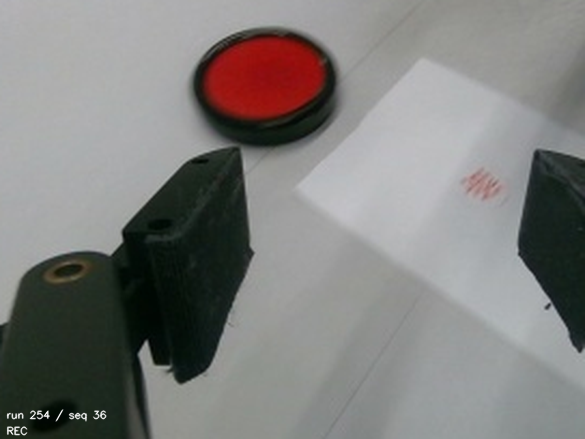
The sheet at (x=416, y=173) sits 8 in from the camera.
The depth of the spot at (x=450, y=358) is 6 in.
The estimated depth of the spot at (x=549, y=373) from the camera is 6 in.
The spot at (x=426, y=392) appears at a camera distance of 6 in.
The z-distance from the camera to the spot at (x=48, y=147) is 9 in.
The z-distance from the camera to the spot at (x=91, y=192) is 8 in.
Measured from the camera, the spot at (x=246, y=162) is 8 in away.
